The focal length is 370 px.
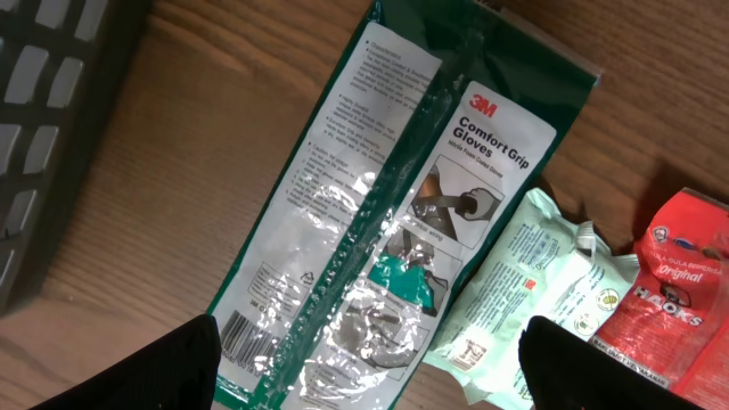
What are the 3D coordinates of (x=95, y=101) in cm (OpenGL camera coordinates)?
(-15.9, 6.1, -21.4)

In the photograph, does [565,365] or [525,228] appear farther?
[525,228]

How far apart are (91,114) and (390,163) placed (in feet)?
0.587

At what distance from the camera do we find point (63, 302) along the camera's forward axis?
0.254 meters

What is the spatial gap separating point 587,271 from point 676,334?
0.058 metres

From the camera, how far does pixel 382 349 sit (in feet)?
0.754

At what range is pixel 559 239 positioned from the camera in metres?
0.211

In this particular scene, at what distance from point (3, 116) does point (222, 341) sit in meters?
0.162

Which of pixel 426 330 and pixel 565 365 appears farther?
pixel 426 330

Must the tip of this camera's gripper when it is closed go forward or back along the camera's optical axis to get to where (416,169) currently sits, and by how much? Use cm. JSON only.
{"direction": "forward", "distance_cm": 11.8}

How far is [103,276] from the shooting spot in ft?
0.821

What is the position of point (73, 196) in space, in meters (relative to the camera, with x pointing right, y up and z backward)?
(-0.193, 0.006, -0.240)

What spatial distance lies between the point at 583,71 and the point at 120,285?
32.8 centimetres

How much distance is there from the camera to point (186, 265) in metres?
0.247

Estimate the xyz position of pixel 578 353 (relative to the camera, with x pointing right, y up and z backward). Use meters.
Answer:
(0.041, -0.029, -0.072)

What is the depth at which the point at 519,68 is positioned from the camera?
0.215 metres

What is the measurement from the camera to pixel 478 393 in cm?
23.3

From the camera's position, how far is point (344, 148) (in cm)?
22.0

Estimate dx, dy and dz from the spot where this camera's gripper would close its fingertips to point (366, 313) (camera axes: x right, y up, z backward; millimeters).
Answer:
(0, -33, -132)

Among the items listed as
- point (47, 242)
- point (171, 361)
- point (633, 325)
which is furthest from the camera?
point (47, 242)

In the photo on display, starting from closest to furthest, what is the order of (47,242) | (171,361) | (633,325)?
(171,361) → (633,325) → (47,242)

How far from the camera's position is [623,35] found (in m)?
0.218

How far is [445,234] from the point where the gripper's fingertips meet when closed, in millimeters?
132

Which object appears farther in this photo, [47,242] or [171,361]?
[47,242]

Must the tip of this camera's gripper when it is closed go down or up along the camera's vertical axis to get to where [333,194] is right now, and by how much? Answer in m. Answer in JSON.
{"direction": "up", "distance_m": 0.041}

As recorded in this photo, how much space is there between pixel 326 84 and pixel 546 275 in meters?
0.173

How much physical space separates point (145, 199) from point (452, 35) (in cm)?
22.0
